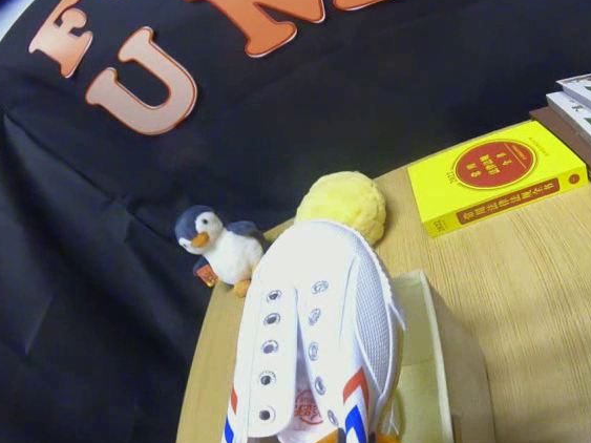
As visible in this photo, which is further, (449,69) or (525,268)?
(449,69)

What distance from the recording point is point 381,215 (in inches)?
21.36

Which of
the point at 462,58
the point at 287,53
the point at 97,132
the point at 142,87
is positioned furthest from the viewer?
the point at 97,132

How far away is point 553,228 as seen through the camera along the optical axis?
364mm

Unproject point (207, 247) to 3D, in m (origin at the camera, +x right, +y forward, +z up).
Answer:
(-0.184, 0.702, -0.055)

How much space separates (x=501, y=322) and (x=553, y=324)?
2.49 inches

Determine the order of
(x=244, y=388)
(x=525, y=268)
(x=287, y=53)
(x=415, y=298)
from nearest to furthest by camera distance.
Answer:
(x=244, y=388) → (x=415, y=298) → (x=525, y=268) → (x=287, y=53)

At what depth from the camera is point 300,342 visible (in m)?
0.154

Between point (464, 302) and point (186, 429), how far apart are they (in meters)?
0.566

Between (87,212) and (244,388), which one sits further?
(87,212)

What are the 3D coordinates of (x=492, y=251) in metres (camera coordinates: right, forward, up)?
(0.260, 0.404, -0.036)

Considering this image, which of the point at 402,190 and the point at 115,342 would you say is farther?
the point at 115,342

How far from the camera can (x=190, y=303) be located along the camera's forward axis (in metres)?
1.170

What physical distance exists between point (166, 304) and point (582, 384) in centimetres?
117.4

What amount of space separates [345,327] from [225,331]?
60.7cm

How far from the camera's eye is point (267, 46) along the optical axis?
2.144ft

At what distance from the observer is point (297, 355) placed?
151 millimetres

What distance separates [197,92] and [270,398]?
80.8 centimetres

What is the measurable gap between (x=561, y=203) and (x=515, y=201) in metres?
0.069

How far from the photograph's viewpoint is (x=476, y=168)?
1.637 ft

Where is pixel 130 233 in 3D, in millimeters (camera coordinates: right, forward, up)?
(-552, 1067, -18)

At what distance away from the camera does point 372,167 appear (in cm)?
81.7

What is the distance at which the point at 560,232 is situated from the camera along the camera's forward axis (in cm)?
35.3
